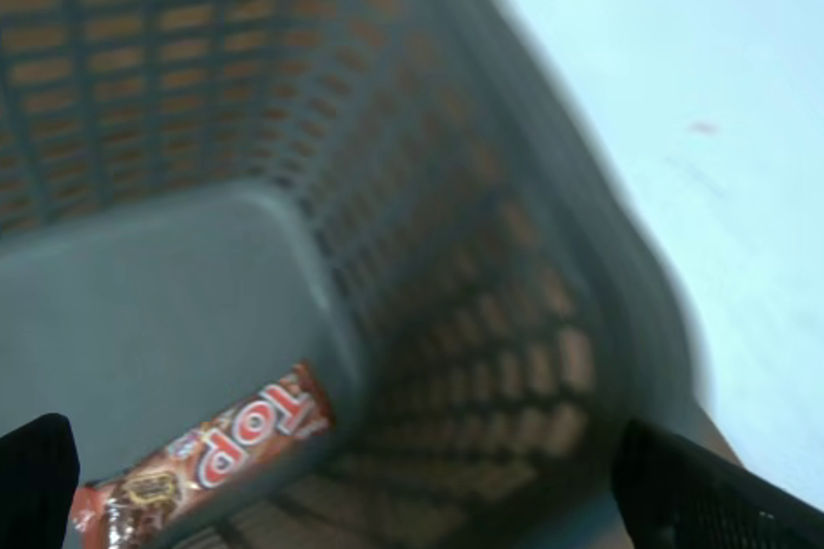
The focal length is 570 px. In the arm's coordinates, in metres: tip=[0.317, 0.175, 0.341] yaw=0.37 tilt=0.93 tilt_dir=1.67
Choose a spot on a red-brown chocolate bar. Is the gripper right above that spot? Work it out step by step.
Red-brown chocolate bar: pixel (129, 506)
Where the gripper would land: (177, 487)
Error right in the picture ≈ -0.027 m
Error up in the picture ≈ -0.011 m
Picture right, in the arm's axes = (cos(yaw), sin(yaw)) = (cos(0.37), sin(0.37)) = (0.932, 0.362)
Picture up, in the arm's axes = (-sin(yaw), cos(yaw)) = (-0.362, 0.932)
Move = error right * picture right + error up * picture up = -0.027 * (0.932, 0.362) + (-0.011) * (-0.362, 0.932) = (-0.021, -0.020) m
Target = tip + move = (0.317, 0.175) + (-0.021, -0.020) = (0.296, 0.155) m
Length of the move = sqrt((-0.021)^2 + (-0.020)^2) = 0.029 m
Lined up (within 0.02 m)? 0.029 >= 0.02, so no
